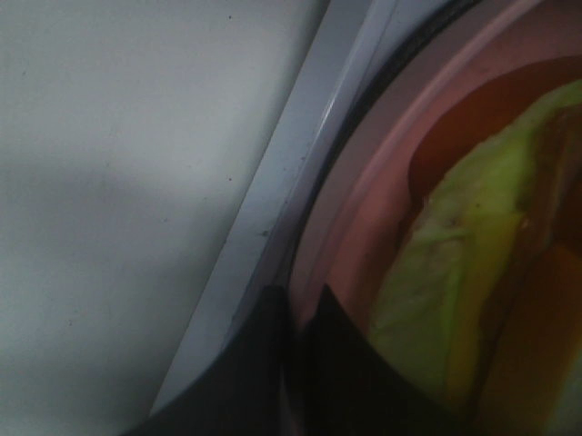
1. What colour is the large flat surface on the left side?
Pale grey
2. does the point seen at (455, 272) exceed 18 centimetres in distance from the camera
Return a boolean.
False
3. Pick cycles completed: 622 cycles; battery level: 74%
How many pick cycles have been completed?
622 pick cycles have been completed.
4. Given 30 centimetres, is the point at (344, 29) nearer the camera than that? Return a boolean.
True
5. If you stretched a string from the point at (109, 366) straight to the plate seen at (364, 226), how long would it be (centimetres)?
12.3
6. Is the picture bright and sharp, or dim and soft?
The picture is dim and rather soft, with dark shadows.
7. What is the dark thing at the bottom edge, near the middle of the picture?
It is a dark, blurry shape that looks like the tip of the gripper.
